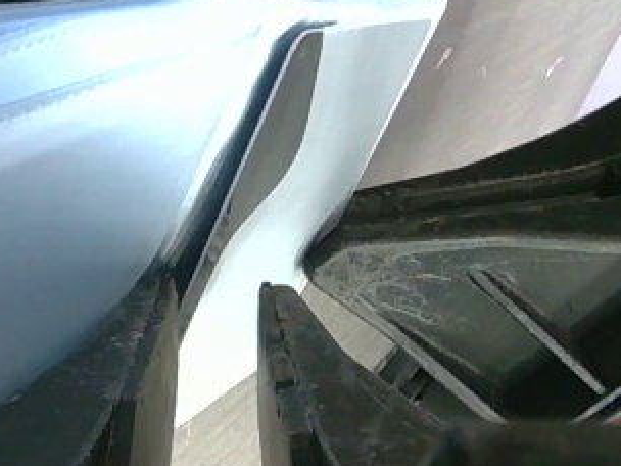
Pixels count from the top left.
Between the spot at pixel column 376, row 403 and the spot at pixel column 160, row 315, which is at greater depth?
=> The spot at pixel column 160, row 315.
Which is nearer in depth, the spot at pixel column 86, row 274 or the spot at pixel column 411, row 342?
=> The spot at pixel column 86, row 274.
From this vantage point, how far off is the spot at pixel column 274, row 213?
=> 0.159 m.
Depth to the spot at pixel column 274, row 54, please.
=> 0.126 m.
Tell me how far into the scene the spot at pixel column 164, row 199 sits, measured from the camera.
=> 0.118 m.
Determine the distance from the spot at pixel column 164, row 199 to the spot at pixel column 160, row 315.
=> 0.017 m.
